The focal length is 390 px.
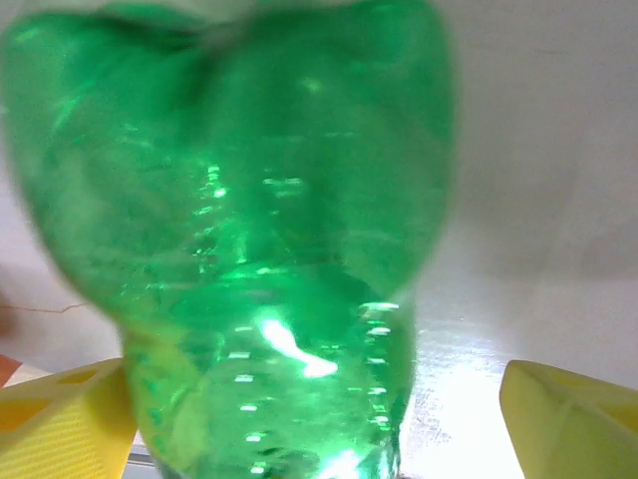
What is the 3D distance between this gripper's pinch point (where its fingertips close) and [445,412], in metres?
0.078

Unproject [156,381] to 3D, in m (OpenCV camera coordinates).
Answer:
(-0.032, 0.028, 0.076)

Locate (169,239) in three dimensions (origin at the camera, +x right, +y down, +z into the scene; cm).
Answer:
(-2.7, 0.0, 7.1)

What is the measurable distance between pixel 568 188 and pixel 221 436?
0.323 ft

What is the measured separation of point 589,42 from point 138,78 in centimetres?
8.9

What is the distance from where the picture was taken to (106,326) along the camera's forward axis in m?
0.130

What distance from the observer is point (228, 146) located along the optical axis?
6.9cm

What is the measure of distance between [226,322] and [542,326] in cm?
10.1

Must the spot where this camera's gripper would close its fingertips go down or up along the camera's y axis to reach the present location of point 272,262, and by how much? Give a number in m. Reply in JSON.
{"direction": "up", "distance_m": 0.029}

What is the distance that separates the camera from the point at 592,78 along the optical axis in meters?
0.083

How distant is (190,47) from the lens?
7.3cm

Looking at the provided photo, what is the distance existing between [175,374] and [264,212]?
0.036 m

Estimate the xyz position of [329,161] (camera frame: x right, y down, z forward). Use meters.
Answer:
(0.002, -0.015, 0.076)

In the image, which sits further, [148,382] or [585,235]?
[585,235]

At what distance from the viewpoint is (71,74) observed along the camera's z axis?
0.072 metres

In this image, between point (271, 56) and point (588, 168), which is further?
point (588, 168)

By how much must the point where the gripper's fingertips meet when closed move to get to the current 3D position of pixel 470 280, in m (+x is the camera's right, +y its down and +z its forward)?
(0.043, -0.022, 0.019)

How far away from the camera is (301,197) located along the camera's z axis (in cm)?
7.3

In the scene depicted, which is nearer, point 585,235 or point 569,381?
point 569,381

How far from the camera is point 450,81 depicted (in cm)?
8.4

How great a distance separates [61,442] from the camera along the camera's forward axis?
0.067 metres

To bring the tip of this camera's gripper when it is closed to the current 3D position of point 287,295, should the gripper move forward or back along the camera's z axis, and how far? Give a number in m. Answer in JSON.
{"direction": "back", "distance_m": 0.020}

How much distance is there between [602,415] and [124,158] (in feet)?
0.311

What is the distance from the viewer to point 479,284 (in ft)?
0.374

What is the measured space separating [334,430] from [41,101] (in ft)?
0.285
